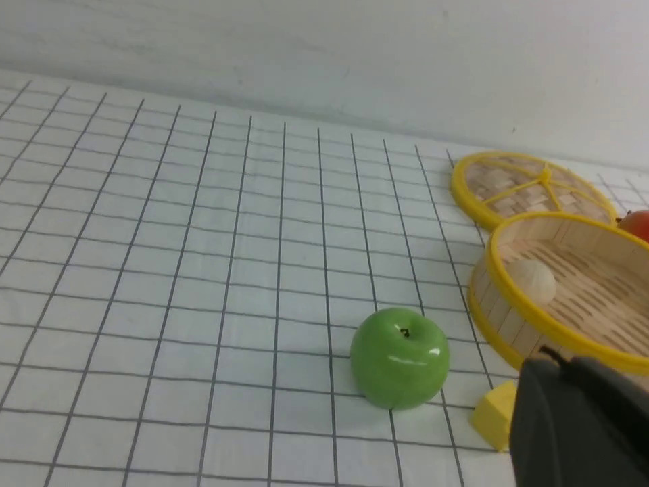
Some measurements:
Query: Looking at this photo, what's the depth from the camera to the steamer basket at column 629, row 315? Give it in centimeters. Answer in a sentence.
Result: The steamer basket at column 629, row 315 sits 60.2 cm from the camera.
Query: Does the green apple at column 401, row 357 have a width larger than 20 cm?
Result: no
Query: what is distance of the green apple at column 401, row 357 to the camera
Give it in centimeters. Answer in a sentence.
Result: From the lens, the green apple at column 401, row 357 is about 45.6 cm away.
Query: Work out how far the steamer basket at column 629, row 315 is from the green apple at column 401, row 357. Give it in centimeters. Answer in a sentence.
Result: Taking depth into account, the steamer basket at column 629, row 315 and the green apple at column 401, row 357 are 28.4 cm apart.
